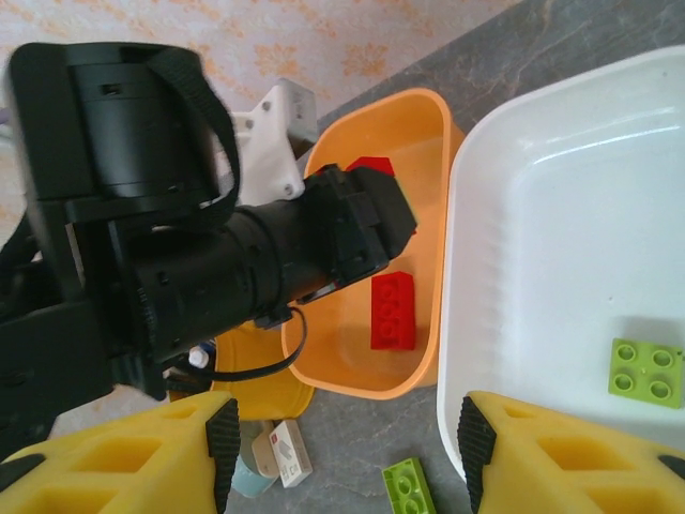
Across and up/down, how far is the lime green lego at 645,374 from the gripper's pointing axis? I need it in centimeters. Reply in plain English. It's 16.0 cm right and 8.3 cm down in the gripper's frame.
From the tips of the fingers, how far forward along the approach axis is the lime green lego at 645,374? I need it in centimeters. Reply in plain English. 10.3 cm in the pointing direction.
